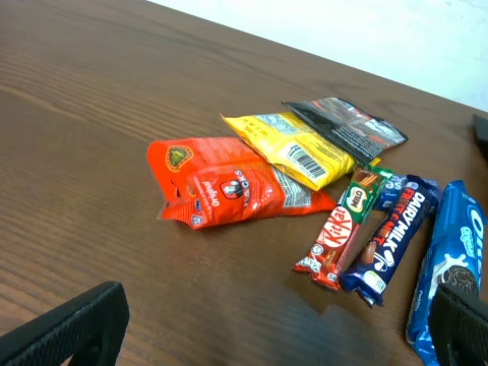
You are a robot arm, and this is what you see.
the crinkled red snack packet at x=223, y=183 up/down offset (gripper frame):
down by 4.1 cm
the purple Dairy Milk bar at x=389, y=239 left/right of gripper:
right
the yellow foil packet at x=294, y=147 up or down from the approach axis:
down
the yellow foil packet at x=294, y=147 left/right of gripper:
right
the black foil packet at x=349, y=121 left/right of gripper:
right
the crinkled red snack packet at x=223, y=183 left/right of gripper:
left
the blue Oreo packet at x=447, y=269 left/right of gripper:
right
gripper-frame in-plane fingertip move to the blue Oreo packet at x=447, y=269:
right by 12.9 cm, then down by 9.4 cm
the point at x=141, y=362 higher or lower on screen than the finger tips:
lower
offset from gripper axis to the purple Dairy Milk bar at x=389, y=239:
right by 9.5 cm, then down by 8.9 cm
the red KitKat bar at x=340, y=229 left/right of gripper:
right
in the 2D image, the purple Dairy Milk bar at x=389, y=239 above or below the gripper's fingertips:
above
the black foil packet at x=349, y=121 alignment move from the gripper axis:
right by 9.0 cm, then down by 3.7 cm
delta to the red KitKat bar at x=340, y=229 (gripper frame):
right by 5.3 cm, then down by 8.1 cm, then forward by 15.7 cm
